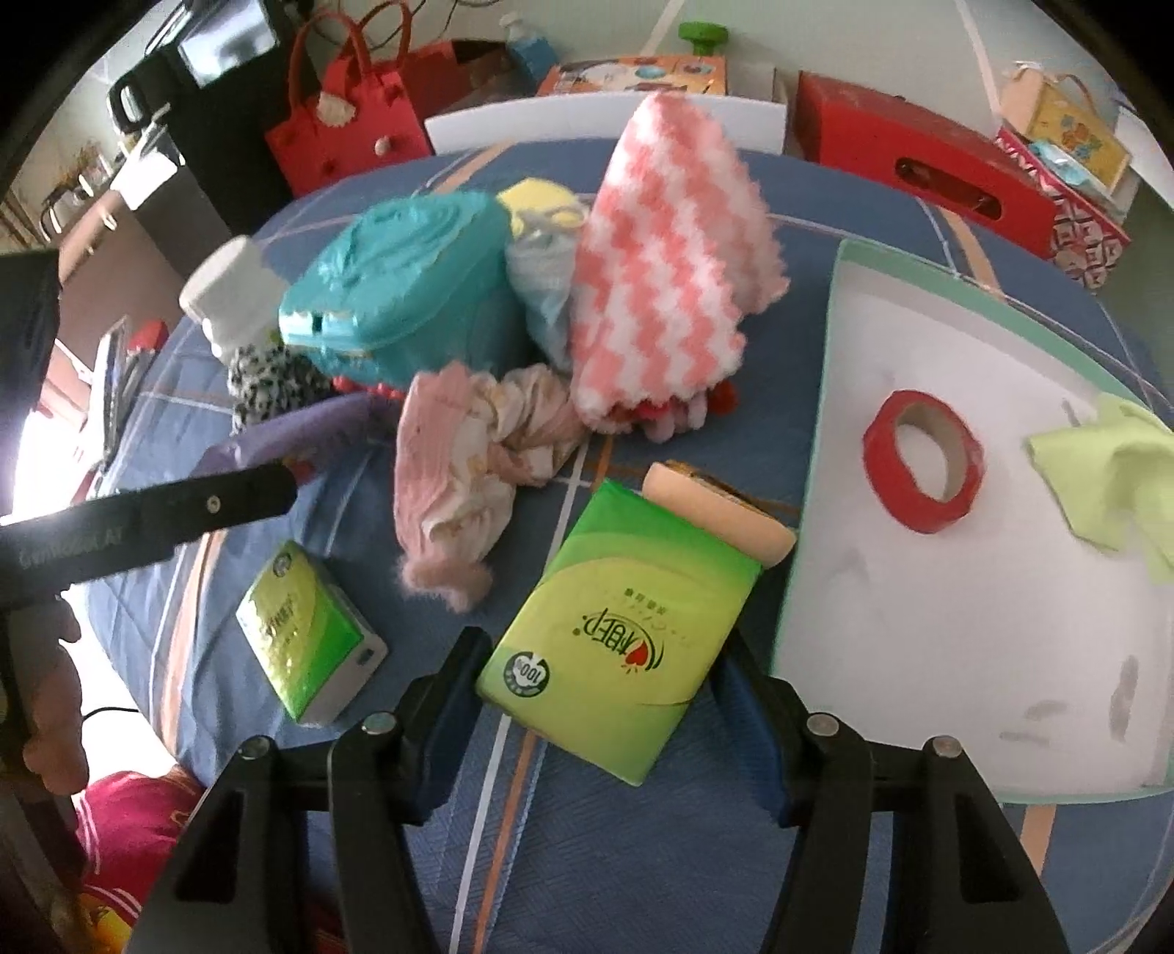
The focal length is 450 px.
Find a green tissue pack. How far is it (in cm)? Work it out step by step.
Position in the image: (624, 632)
Opposite edges: (537, 583), (704, 682)
Span in the image = sqrt((704 - 537)**2 + (682 - 583)**2) = 194 px
Actual span ~ 4.6 cm
Depth = focal length * actual span / span in the image = 450 * 4.6 / 194 = 10.7 cm
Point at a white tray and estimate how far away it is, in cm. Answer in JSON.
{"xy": [954, 588], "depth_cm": 13.1}
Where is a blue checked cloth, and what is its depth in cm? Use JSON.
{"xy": [661, 867], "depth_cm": 11.3}
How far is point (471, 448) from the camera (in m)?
0.13
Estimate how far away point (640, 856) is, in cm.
11.5
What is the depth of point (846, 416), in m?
0.16
